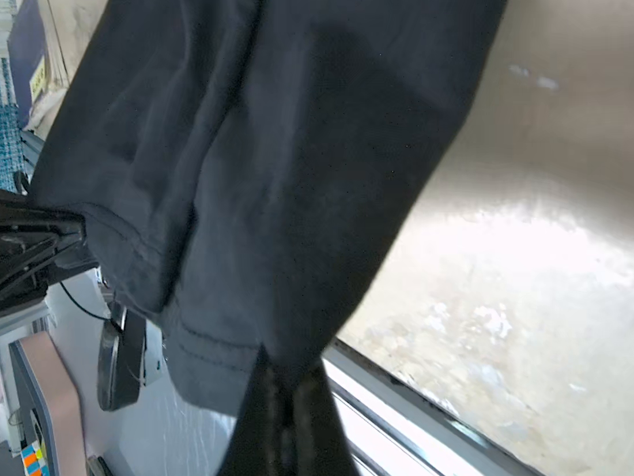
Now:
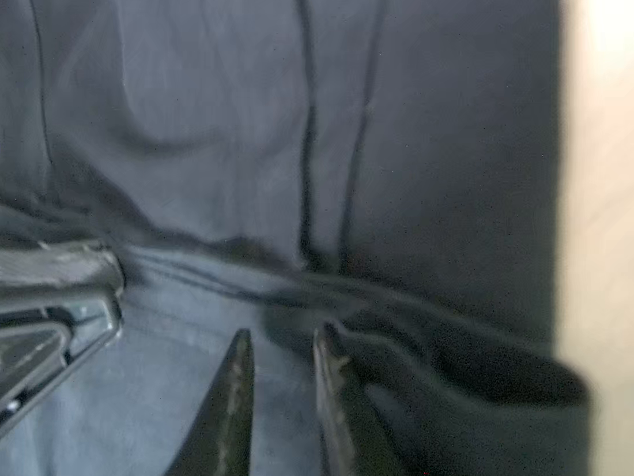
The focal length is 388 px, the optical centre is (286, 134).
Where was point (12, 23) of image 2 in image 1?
out of view
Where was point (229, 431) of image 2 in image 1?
on the gripper
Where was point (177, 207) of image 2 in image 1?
out of view
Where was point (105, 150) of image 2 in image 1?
out of view
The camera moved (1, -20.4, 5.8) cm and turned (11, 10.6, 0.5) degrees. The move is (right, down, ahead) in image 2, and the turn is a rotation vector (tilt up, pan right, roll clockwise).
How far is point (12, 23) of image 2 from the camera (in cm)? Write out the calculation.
Same point in image 1: out of view, so can't triangulate
Depth ≈ 16.6 cm
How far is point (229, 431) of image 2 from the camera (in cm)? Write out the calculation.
Same point in image 1: it moves with the camera, so can't triangulate
Depth ≈ 6.5 cm
